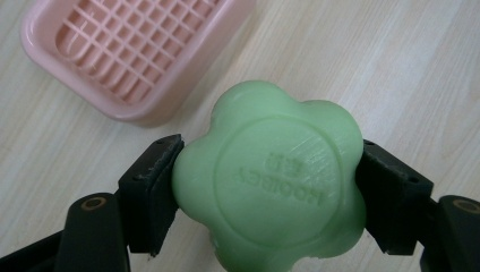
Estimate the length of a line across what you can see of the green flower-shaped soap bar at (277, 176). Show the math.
True size ~ 5.7 cm
Edge pixels: (173, 176), (353, 176)
Size in the image = 353 - 173 = 180 px
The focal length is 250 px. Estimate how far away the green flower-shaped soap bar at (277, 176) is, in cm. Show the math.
Depth = focal length * true size / size in the image = 250 * 5.7 / 180 = 7.9 cm
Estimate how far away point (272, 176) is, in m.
0.073
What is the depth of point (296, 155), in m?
0.073
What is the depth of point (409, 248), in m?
0.071
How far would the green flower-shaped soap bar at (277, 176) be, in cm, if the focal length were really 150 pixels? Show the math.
Depth = focal length * true size / size in the image = 150 * 5.7 / 180 = 4.8 cm
